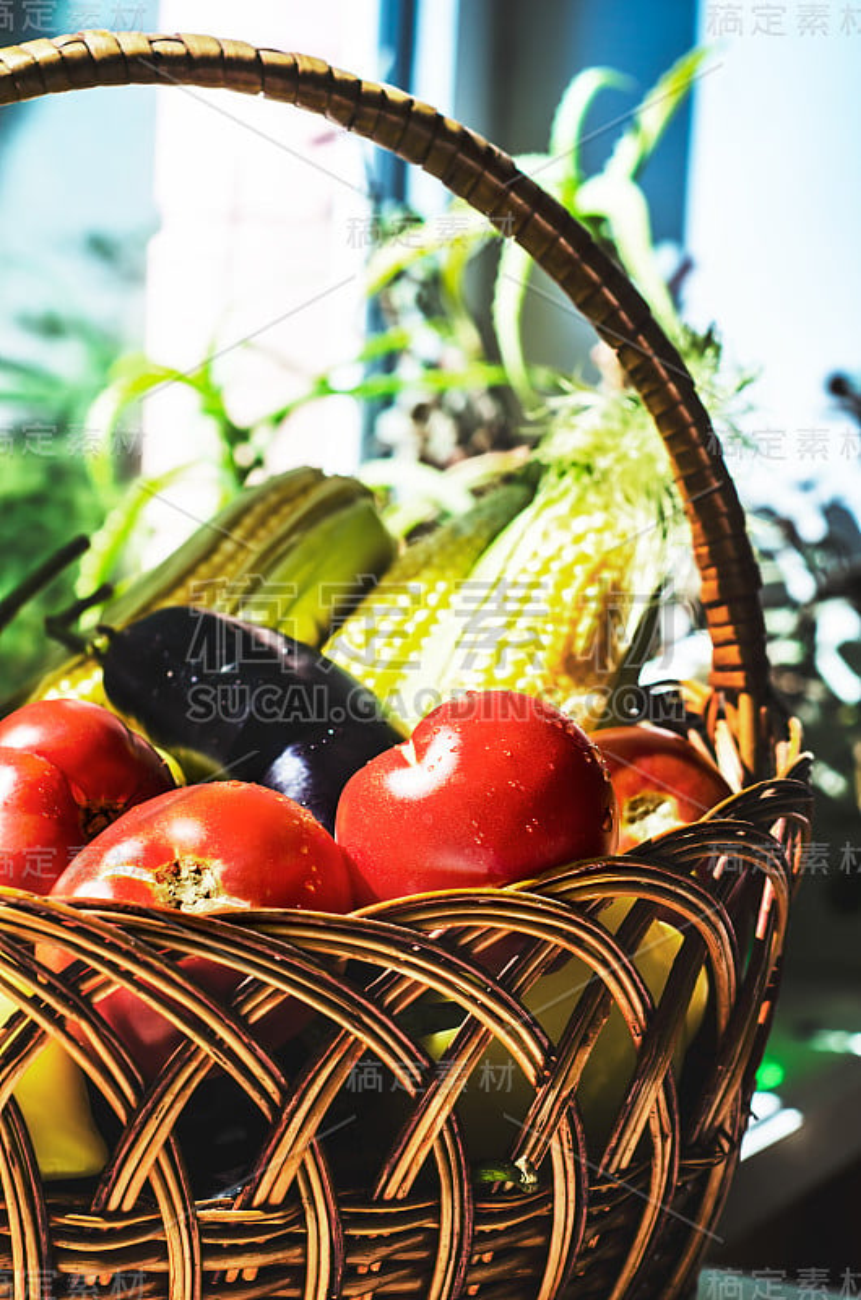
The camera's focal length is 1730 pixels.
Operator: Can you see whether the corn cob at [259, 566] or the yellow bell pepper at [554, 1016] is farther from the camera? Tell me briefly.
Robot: The corn cob, I'd say.
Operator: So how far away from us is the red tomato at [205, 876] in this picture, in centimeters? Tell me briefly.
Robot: I'd estimate 44.0 cm.
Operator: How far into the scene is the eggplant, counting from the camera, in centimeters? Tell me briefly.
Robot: Maybe 57.1 cm.
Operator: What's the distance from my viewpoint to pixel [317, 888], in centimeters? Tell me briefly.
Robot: Close to 44.7 cm.
